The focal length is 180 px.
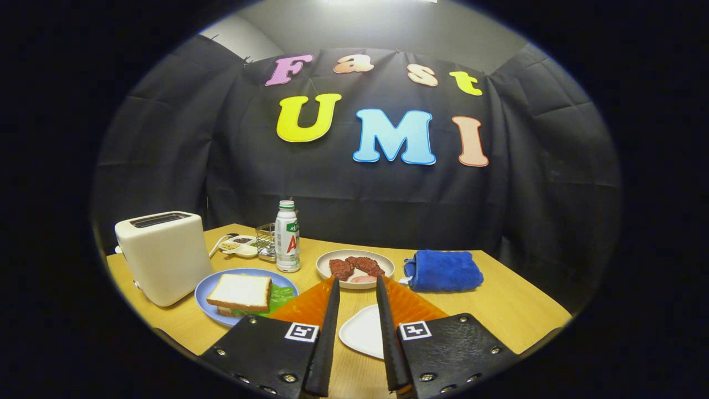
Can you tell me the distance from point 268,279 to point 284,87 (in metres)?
1.034

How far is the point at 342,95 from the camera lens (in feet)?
2.356

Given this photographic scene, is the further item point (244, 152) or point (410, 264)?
point (244, 152)

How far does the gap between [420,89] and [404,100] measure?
132mm

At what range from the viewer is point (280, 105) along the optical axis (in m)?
0.728

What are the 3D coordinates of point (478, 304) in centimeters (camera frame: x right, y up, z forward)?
(26.7, -26.4, 25.9)

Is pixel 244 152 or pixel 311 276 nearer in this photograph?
pixel 311 276

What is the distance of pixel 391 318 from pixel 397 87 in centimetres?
95.3

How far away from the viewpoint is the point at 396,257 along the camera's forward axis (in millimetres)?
576

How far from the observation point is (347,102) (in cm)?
71.8

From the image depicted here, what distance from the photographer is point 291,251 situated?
0.405 m

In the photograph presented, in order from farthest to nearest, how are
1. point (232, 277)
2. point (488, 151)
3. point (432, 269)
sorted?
1. point (488, 151)
2. point (432, 269)
3. point (232, 277)

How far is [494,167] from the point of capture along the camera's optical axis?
655 millimetres

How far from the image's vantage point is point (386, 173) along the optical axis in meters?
0.717

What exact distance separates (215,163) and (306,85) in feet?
2.345

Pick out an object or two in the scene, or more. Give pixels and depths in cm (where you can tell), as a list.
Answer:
- tabletop (515, 310)
- bread slice (241, 292): 22.5 cm
- toaster (163, 255)
- blue plate (207, 287)

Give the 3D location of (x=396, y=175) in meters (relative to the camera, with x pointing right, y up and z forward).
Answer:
(0.152, 0.122, 0.712)

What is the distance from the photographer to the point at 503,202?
2.166 feet
